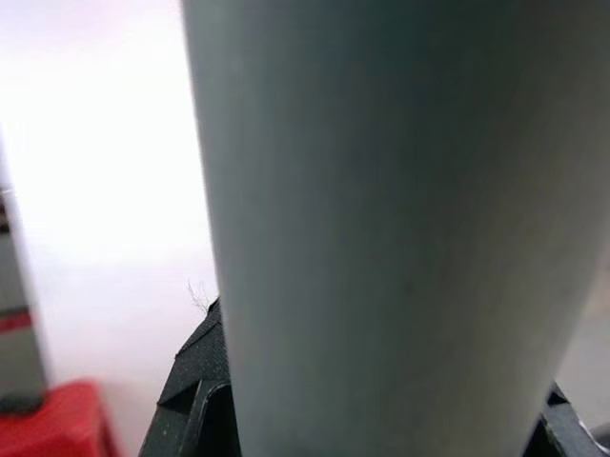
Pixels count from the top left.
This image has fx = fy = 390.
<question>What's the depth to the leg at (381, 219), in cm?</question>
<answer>The camera is 4.5 cm from the leg at (381, 219).</answer>
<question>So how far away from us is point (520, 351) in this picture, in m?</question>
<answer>It's about 0.052 m away.</answer>
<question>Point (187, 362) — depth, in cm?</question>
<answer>About 7.1 cm.</answer>
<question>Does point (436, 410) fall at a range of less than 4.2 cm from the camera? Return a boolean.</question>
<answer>false</answer>
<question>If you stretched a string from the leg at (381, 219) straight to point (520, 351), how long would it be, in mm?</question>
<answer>About 29 mm.</answer>
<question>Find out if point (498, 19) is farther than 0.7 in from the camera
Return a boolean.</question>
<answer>true</answer>
